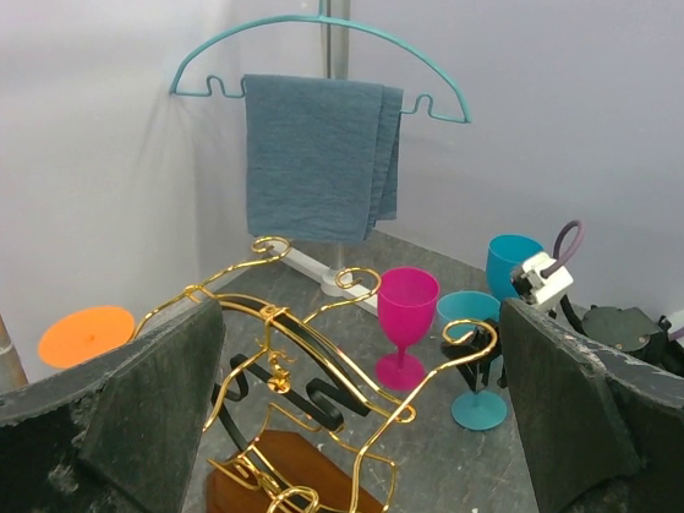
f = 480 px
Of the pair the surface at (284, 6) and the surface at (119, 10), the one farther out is the surface at (284, 6).
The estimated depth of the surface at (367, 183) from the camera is 67.6 cm.
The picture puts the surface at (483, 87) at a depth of 82.3 cm.
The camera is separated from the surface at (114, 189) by 65.6 cm.
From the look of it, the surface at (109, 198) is 65.4 cm from the camera.
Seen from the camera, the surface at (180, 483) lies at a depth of 11.7 cm.
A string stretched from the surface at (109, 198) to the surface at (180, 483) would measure 61.8 cm.
